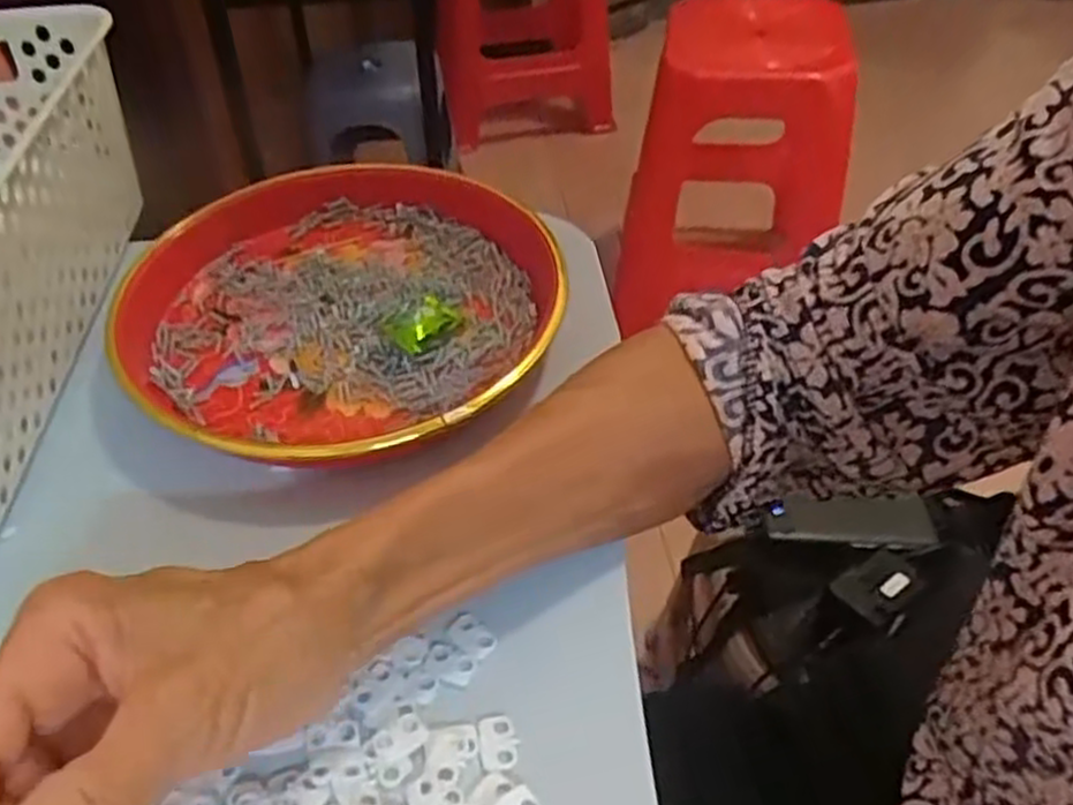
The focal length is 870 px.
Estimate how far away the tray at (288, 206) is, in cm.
43.5
